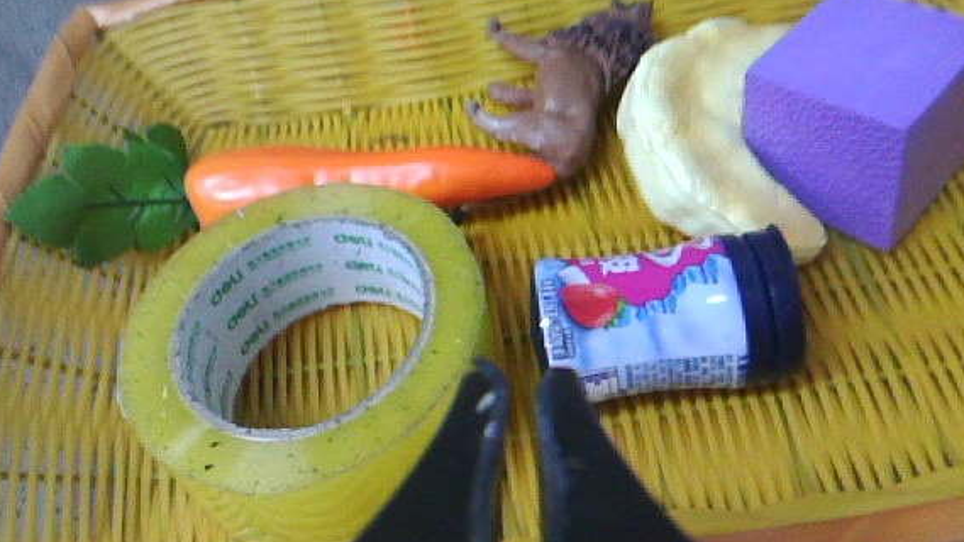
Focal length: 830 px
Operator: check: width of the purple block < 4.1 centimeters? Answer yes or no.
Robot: no
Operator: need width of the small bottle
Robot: The small bottle: about 4.2 centimeters.
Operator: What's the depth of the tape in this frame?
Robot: About 29.2 centimeters.
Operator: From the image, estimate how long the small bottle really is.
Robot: Roughly 7.7 centimeters.
